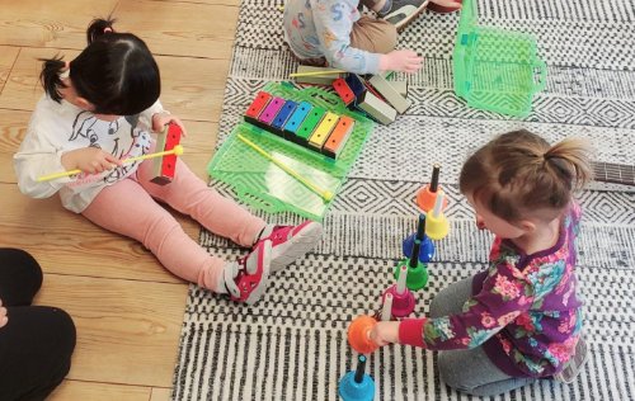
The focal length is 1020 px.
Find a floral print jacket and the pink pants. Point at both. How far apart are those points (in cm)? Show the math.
Floral print jacket: pixel (516, 308), depth ≈ 177.1 cm
Pink pants: pixel (165, 229), depth ≈ 217.2 cm
Gap in the image plane ≈ 68.0 cm
Depth gap = 217.2 - 177.1 = 40.1 cm
Distance = √(gap in the image plane² + depth gap²) = √(68.0² + 40.1²) = 78.9 cm
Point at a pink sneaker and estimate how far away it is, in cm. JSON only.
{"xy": [292, 243], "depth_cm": 211.1}
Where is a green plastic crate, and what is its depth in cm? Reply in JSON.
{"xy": [300, 159], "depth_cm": 238.8}
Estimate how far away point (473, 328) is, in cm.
180.4
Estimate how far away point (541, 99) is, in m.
2.513
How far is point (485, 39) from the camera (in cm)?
262.9
